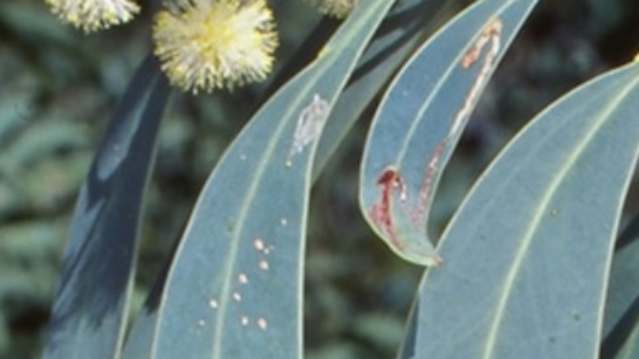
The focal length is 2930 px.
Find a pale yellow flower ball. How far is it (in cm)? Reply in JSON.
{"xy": [214, 37], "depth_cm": 28.5}
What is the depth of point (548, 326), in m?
0.284
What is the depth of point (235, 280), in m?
0.285
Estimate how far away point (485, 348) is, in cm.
28.5
